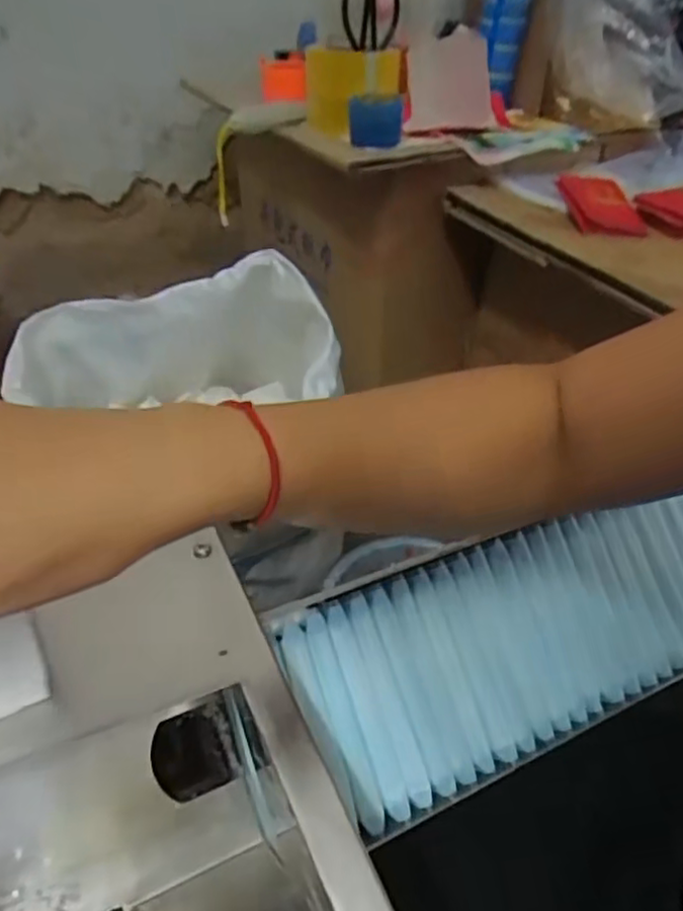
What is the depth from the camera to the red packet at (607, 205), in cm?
76.3
